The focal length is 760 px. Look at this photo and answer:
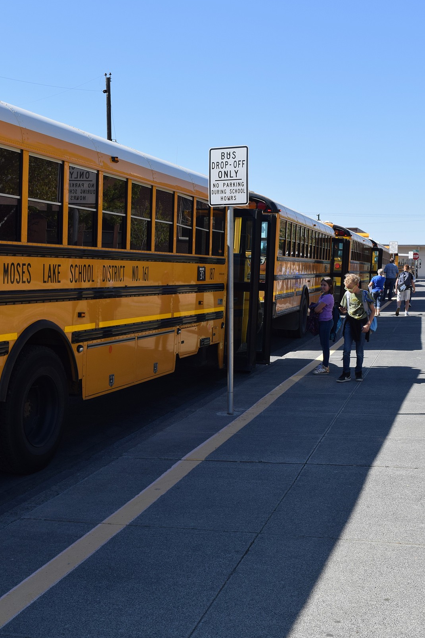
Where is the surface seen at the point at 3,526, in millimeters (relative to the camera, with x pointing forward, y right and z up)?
(4727, -1296, -1288)

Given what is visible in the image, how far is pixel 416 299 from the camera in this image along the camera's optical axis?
115 feet

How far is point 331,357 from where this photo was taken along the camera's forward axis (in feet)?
43.2

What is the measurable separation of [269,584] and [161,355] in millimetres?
4700

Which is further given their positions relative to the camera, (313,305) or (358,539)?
(313,305)

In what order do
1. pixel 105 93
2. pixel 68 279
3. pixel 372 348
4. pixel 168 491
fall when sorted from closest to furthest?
1. pixel 168 491
2. pixel 68 279
3. pixel 372 348
4. pixel 105 93

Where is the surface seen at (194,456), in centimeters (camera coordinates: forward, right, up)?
(625, -15, -113)

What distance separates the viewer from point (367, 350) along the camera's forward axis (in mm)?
13950

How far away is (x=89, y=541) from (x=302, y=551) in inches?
48.1

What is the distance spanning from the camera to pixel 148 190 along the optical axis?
25.5 ft

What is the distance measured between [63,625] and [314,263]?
16.9 m

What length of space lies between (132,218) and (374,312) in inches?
174

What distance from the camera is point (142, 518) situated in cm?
477

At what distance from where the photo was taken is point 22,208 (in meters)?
5.62

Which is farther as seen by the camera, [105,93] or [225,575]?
[105,93]

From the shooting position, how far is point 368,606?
354 cm

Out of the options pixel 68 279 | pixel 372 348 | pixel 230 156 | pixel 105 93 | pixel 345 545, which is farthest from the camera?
pixel 105 93

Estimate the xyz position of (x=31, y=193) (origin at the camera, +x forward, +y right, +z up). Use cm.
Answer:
(575, -137, 95)

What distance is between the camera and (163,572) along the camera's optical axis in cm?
394

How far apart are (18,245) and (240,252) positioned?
5.68m

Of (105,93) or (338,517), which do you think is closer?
(338,517)

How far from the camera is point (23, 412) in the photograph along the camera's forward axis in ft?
19.1

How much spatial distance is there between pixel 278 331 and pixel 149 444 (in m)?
11.6
